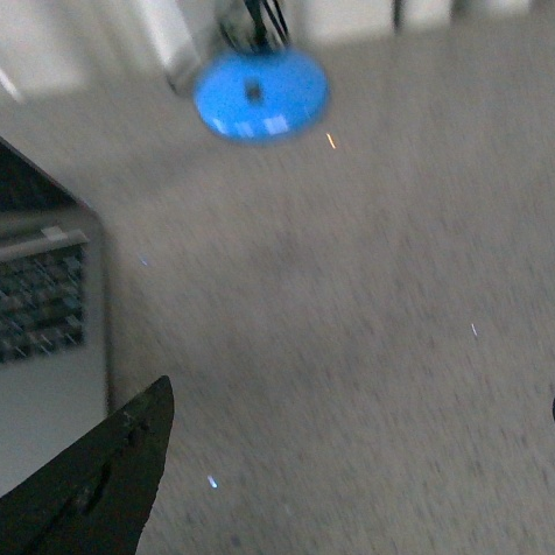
**A point one quarter of the way from the blue disc toward the laptop lies on which side of the blue disc, left or right? Answer in JSON.**
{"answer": "left"}

**If the laptop tows the blue disc behind it, which way is the pair heading in the image, right or left? Answer in JSON.**
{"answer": "left"}

**Taking image rows numbered from the top, is the row of the laptop minus the row of the blue disc negative or positive? Answer in JSON.**
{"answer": "positive"}

**If objects were handed over in order from the top of the image to the bottom, which of the blue disc or the laptop would be handed over first? Answer in JSON.**
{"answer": "the blue disc"}

